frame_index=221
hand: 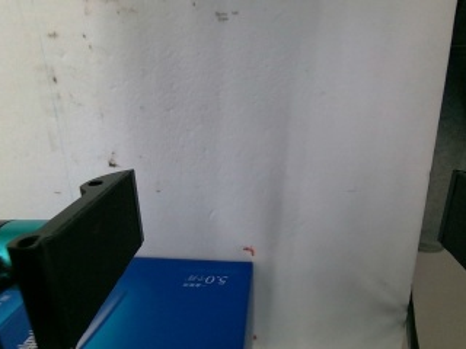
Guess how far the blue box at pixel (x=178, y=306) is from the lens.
In camera coordinates, the blue box at pixel (x=178, y=306) has a depth of 0.228 m.
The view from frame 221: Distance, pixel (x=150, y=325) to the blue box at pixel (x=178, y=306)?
A string stretched from pixel (x=150, y=325) to the blue box at pixel (x=178, y=306) would measure 0.023 m.
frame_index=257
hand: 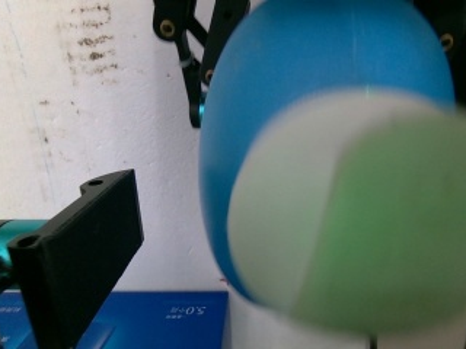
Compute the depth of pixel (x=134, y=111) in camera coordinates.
The camera sees pixel (x=134, y=111) at a depth of 0.276 m.
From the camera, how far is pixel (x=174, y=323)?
Pixel (x=174, y=323) has a depth from the camera of 0.276 m.
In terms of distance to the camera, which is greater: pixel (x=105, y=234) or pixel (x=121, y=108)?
Between pixel (x=105, y=234) and pixel (x=121, y=108), the object deeper in the scene is pixel (x=121, y=108).
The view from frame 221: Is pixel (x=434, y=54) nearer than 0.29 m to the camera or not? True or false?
True.
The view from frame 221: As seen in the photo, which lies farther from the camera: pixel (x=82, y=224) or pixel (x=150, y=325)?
Comparing pixel (x=82, y=224) with pixel (x=150, y=325), the object at greater depth is pixel (x=150, y=325).
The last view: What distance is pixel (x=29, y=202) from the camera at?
Pixel (x=29, y=202) has a depth from the camera of 0.305 m.
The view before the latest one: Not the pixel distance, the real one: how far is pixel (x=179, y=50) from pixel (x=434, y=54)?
Pixel (x=434, y=54) lies at a distance from pixel (x=179, y=50) of about 0.185 m.
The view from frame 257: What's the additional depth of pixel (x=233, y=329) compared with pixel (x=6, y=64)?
Relative to pixel (x=6, y=64), pixel (x=233, y=329) is further back by 0.053 m.
